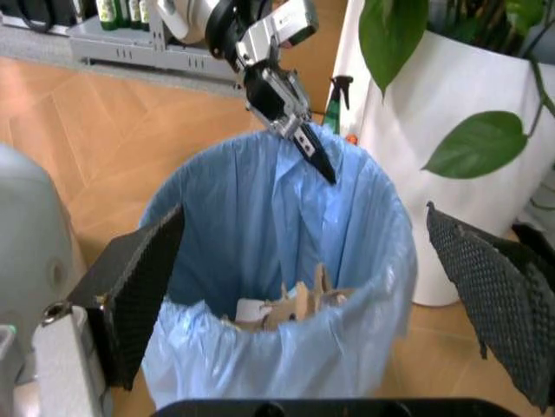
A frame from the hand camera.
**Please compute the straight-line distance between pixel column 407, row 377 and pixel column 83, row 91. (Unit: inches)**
57.2

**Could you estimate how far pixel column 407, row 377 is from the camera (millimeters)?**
550

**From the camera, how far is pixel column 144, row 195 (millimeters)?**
825

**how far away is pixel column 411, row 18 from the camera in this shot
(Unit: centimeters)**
38.0

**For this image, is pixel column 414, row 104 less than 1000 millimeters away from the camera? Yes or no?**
yes

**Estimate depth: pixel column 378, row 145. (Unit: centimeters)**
62.9

